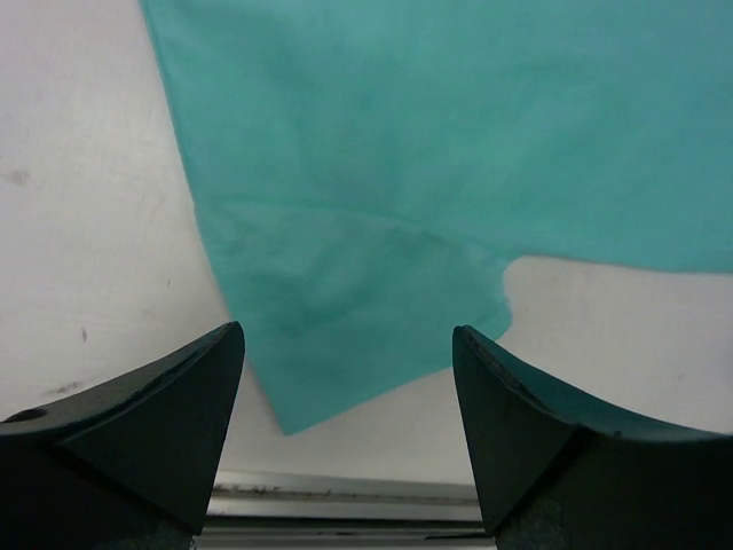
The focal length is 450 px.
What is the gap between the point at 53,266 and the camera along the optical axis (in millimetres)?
215

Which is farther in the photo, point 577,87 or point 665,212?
point 665,212

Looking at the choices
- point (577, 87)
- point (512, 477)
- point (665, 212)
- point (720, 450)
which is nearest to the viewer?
point (720, 450)

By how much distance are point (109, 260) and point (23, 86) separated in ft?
0.283

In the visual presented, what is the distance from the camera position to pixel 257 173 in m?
0.236

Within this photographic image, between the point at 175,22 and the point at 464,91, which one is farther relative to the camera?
the point at 464,91

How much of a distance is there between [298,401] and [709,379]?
312 mm

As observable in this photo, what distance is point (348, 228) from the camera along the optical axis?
0.252m

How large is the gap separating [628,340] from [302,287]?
232mm

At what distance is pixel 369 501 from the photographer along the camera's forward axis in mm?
275

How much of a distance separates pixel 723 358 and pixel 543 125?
234 millimetres

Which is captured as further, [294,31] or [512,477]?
[294,31]

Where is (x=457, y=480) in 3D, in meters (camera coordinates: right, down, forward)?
(0.060, 0.129, 0.289)

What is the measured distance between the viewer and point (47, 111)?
0.680ft

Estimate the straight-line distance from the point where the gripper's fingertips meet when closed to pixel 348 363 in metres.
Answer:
0.114

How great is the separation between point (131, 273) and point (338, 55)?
156 mm

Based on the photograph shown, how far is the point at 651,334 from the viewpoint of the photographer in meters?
0.318

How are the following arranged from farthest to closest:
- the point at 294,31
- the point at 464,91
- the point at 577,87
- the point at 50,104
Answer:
1. the point at 577,87
2. the point at 464,91
3. the point at 294,31
4. the point at 50,104

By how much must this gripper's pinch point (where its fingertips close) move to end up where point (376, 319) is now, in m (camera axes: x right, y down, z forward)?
(0.012, 0.005, 0.111)

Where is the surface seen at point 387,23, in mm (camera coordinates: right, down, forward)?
(13, -140, 243)

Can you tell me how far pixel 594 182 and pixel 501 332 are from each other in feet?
0.379

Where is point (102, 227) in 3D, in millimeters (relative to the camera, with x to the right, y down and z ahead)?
(-128, -26, 219)

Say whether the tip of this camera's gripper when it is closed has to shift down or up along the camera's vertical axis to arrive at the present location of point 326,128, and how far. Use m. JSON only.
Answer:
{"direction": "up", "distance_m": 0.098}

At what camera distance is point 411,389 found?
274 mm

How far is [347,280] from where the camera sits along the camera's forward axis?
0.834ft

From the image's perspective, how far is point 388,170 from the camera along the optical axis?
0.832 feet

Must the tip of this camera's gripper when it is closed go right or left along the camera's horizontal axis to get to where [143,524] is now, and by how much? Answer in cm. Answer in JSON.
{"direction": "left", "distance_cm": 3.6}
